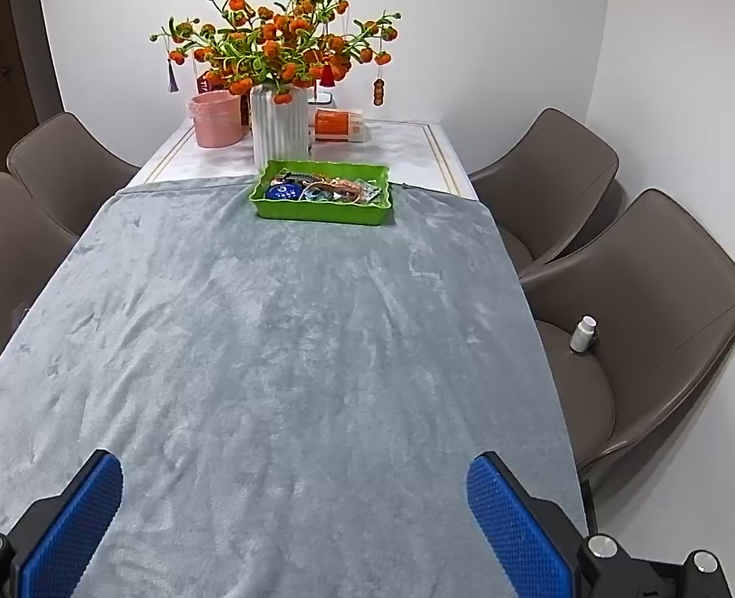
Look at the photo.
(1) What distance is pixel (x=152, y=143) from the camera at, in cm? Leave out the unit.
Solution: 120.5
(2) How far is pixel (x=64, y=359) from where the picture was taken, in cm? Leave out the unit.
Solution: 46.6
(3) So how much further back is pixel (x=136, y=161) than pixel (x=34, y=175), then, in cm? Leave out the unit.
Solution: 41.1
(4) Range to pixel (x=558, y=182), in cm? Leave out the unit.
Solution: 106.8
(5) Estimate how far from the lens pixel (x=156, y=285) is. Measure in cm. Leave out the unit.
Solution: 58.6
(6) What's the z-distance of pixel (x=406, y=95) from the camera, in cm? Leave out the unit.
Solution: 117.4
(7) Roughly how far is pixel (x=156, y=285) from pixel (x=558, y=182) in the actual scene, in cm? Leave out the unit.
Solution: 101.7
